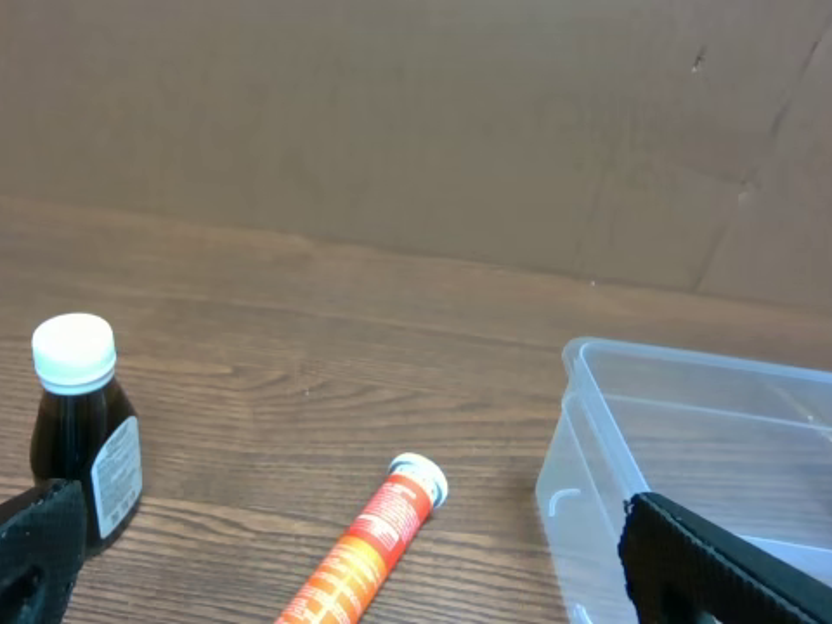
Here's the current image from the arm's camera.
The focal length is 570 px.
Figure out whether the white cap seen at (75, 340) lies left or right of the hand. left
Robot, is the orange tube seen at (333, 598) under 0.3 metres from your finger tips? yes
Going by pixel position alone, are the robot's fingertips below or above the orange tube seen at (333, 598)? above
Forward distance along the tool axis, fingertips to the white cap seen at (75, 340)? 0.118 metres
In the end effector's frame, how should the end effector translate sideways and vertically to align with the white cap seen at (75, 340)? 0.106 metres left, 0.032 metres down
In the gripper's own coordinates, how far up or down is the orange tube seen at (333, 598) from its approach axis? 0.130 metres down
